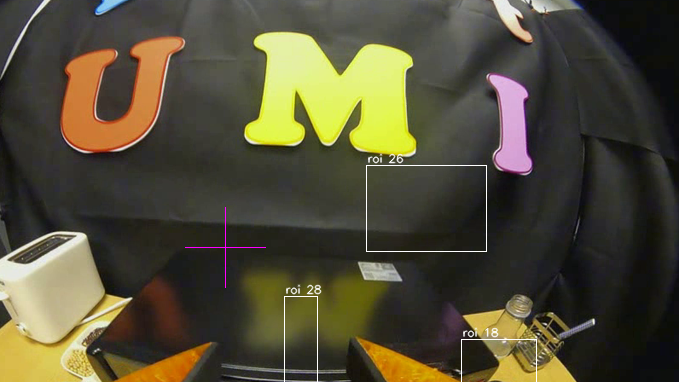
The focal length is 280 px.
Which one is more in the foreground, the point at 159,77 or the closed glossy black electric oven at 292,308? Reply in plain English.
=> The closer one is the closed glossy black electric oven at 292,308.
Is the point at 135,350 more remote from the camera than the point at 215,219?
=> No.
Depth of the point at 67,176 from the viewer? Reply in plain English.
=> Depth: 35.3 cm.
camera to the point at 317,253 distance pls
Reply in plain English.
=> The point at 317,253 sits about 48.6 cm away.
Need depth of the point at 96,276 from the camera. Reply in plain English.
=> Close to 33.4 cm.
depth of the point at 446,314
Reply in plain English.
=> I'd say 20.9 cm.
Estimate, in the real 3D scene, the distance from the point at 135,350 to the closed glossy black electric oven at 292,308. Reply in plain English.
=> Roughly 13.0 cm in a straight line.
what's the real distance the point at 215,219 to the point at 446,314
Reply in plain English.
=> Roughly 40.3 cm.
